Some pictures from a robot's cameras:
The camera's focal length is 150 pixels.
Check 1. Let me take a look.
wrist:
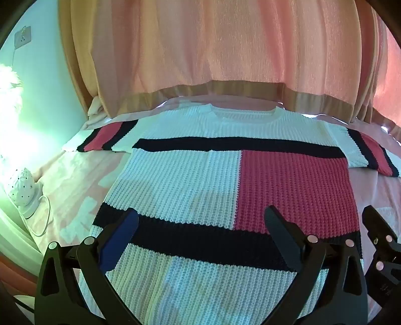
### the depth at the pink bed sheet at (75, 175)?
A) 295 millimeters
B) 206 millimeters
A)

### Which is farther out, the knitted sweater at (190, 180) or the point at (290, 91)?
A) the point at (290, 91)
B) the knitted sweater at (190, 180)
A)

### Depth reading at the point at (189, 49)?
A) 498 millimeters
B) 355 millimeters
B)

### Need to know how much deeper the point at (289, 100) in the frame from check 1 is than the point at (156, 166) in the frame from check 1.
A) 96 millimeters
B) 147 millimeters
A)

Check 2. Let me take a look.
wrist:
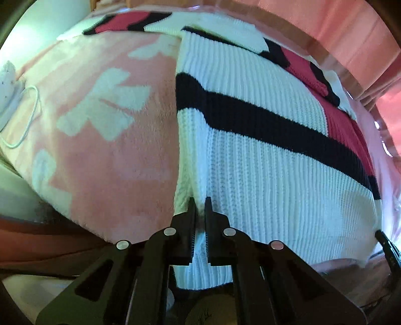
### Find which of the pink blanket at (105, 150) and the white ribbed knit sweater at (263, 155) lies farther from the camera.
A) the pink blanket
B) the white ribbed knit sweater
B)

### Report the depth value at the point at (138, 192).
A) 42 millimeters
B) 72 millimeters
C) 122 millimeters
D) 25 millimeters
C)

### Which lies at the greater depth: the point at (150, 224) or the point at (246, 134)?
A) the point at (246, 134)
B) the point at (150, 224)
A)

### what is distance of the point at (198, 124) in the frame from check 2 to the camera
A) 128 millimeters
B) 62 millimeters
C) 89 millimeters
A)

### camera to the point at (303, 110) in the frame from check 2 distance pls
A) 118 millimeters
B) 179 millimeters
B)

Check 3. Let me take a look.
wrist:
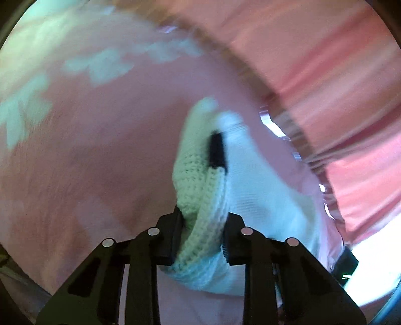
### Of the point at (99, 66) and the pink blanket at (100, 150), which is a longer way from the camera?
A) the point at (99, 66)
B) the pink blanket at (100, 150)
A)

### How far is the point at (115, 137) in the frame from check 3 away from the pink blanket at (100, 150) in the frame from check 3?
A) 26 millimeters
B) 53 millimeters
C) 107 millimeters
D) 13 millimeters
A)

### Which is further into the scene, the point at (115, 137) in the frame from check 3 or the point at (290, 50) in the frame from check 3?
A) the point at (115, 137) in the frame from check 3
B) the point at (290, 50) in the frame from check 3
B)

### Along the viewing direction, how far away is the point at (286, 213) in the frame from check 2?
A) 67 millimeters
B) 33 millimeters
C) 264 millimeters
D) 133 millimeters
D)

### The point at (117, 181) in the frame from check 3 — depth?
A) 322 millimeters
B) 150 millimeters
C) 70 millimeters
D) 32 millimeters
B)

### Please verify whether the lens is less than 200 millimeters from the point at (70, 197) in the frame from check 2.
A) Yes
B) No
A)

